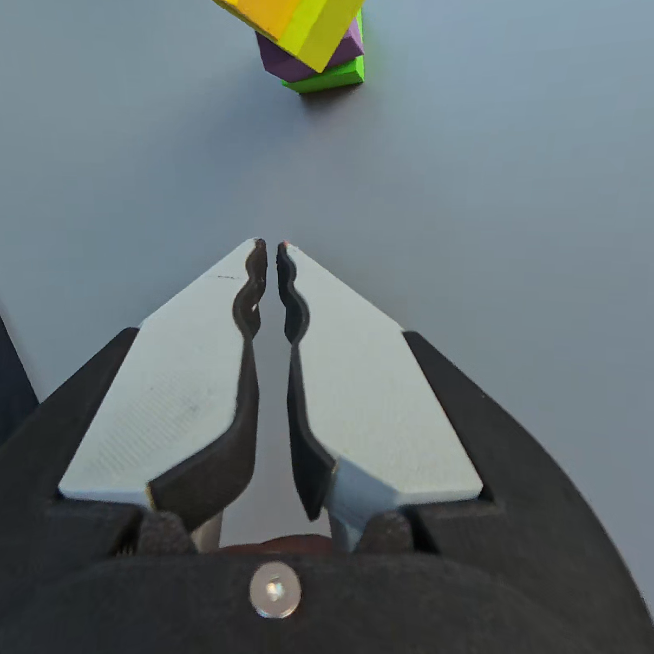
<question>From the spot at pixel [560, 113], how far is the spot at pixel [164, 82]?
(A) 72 cm (B) 33 cm (C) 15 cm</question>
<answer>(C)</answer>
<question>In this picture, how far from the camera is the spot at pixel [560, 113]?
(A) 10 cm (B) 6 cm (C) 15 cm</question>
<answer>(C)</answer>
<question>So which is further, the spot at pixel [165, 247] or the spot at pixel [164, 82]?
(A) the spot at pixel [165, 247] (B) the spot at pixel [164, 82]</question>
<answer>(A)</answer>
